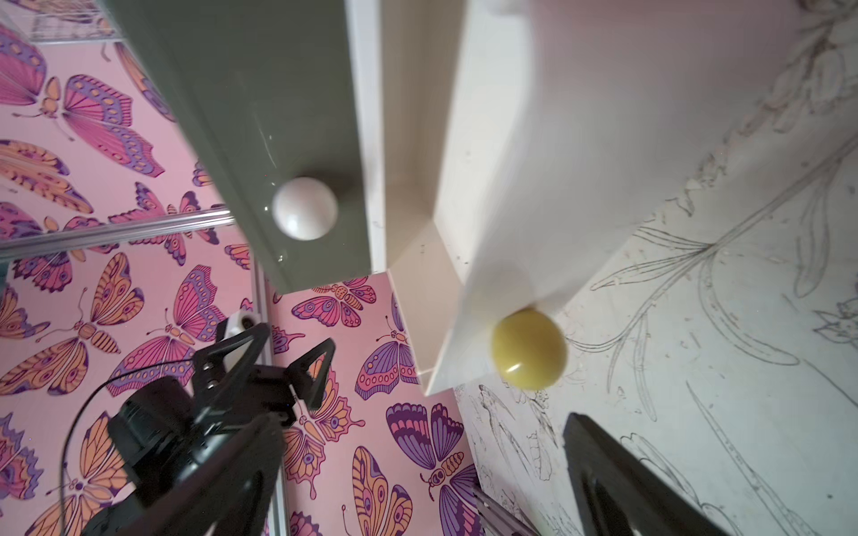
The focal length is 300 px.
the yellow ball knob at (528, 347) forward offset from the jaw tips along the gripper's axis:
2.0 centimetres
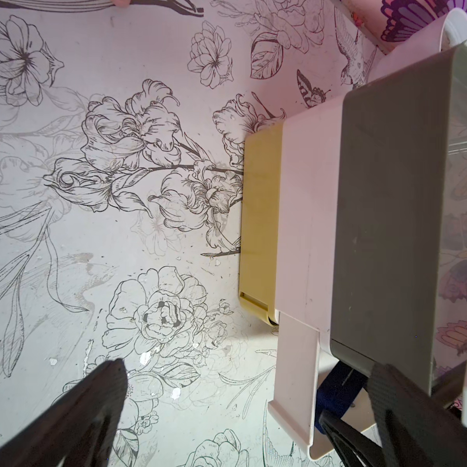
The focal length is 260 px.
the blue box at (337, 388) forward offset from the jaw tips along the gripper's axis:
8.5 centimetres
